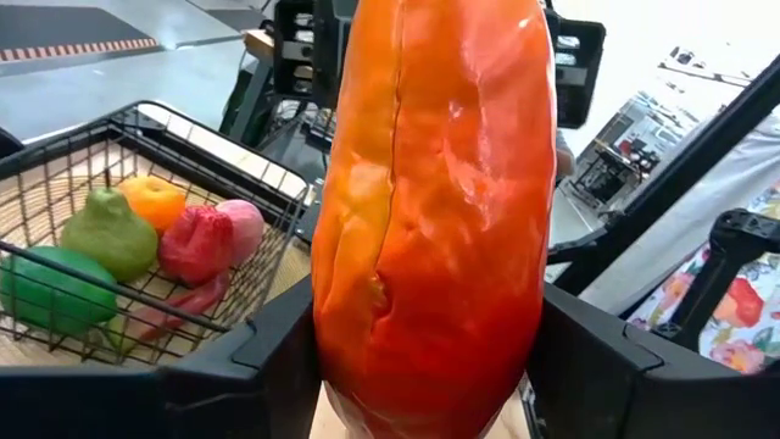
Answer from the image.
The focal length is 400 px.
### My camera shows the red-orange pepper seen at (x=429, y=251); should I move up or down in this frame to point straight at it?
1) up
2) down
1)

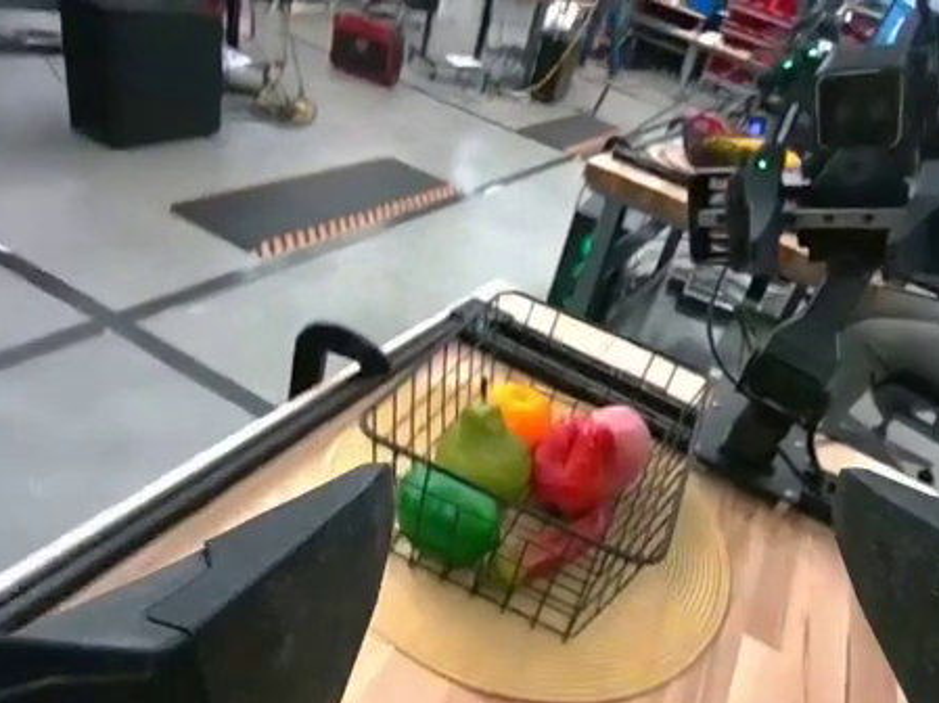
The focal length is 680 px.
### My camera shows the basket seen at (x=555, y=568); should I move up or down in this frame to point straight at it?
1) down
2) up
1)

